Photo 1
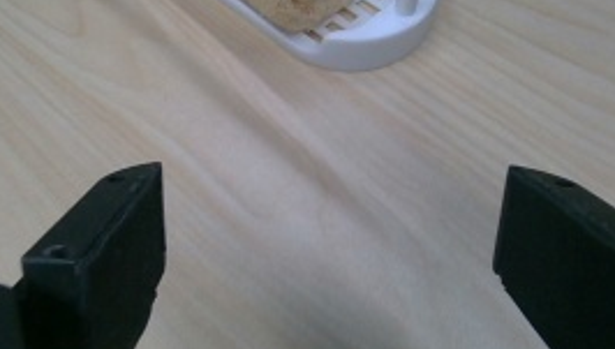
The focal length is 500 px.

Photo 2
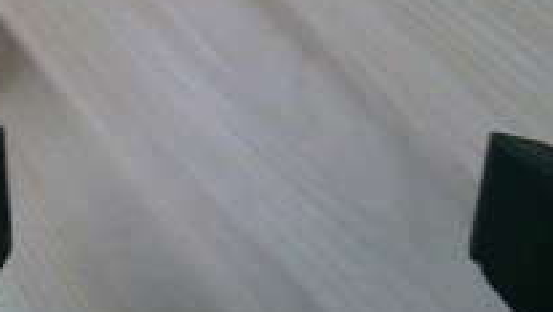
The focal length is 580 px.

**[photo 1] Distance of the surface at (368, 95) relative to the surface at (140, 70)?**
3.5 in

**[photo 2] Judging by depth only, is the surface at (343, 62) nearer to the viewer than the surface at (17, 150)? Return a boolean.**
false

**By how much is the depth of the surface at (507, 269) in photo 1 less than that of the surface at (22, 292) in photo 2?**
1.3 in

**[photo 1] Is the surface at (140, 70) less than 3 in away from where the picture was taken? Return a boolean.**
false

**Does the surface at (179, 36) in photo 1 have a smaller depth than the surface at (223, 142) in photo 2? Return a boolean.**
false

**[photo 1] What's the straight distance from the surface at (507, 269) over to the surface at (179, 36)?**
6.0 in

